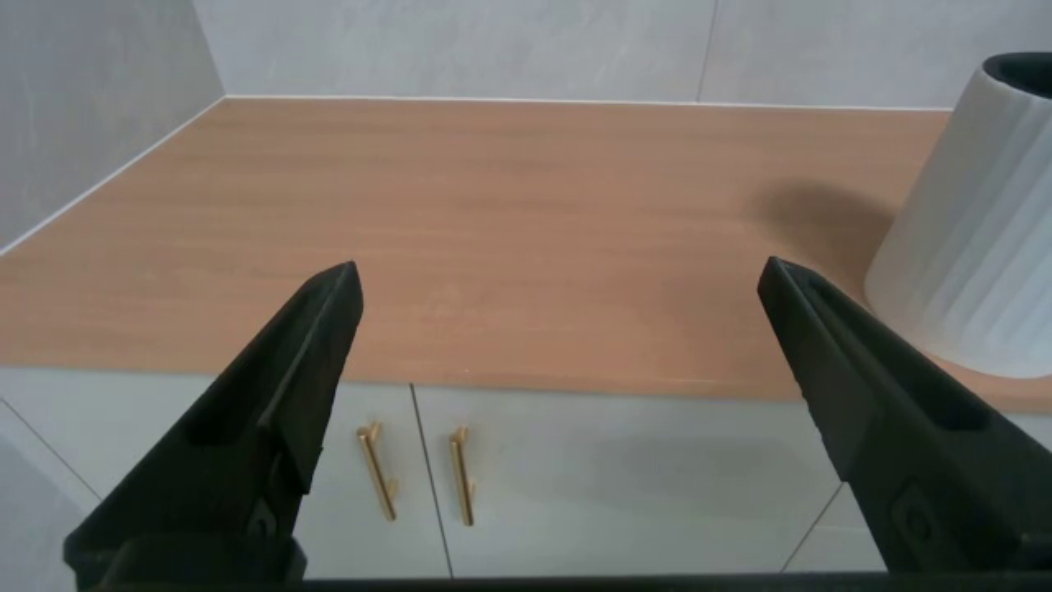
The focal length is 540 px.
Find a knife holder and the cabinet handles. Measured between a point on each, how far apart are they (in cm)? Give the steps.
Knife holder: pixel (970, 231), depth: about 38.6 cm
Cabinet handles: pixel (378, 476), depth: about 50.8 cm
Gap in the image plane: about 51.3 cm
Depth gap = 50.8 - 38.6 = 12.2 cm
Straight-line distance = sqrt(gap in the image plane^2 + depth gap^2) = sqrt(51.3^2 + 12.2^2) = 52.7 cm
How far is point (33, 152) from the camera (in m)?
0.587
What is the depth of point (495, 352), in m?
0.443
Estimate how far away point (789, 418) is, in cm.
44.3
